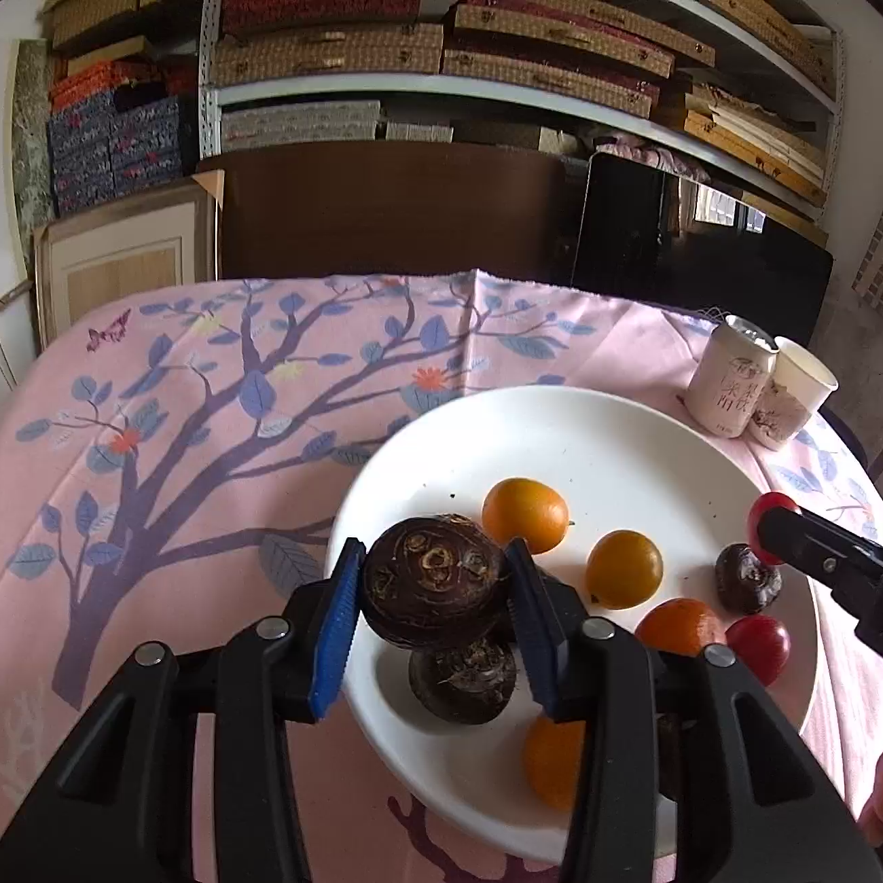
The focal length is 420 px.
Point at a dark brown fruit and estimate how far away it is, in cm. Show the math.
Position in the image: (433, 574)
Edges: (363, 582), (504, 582)
Size in the image = 504 - 363 = 141 px
True size: about 3.7 cm
Depth = focal length * true size / size in the image = 420 * 3.7 / 141 = 11.0 cm
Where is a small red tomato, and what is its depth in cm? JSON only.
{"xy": [757, 639], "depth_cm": 12.6}
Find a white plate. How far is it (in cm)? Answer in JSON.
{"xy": [621, 464], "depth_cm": 24.6}
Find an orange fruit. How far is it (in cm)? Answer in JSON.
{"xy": [519, 507], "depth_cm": 18.1}
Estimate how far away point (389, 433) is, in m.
0.264
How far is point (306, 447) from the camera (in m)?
0.248
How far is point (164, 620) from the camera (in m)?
0.155
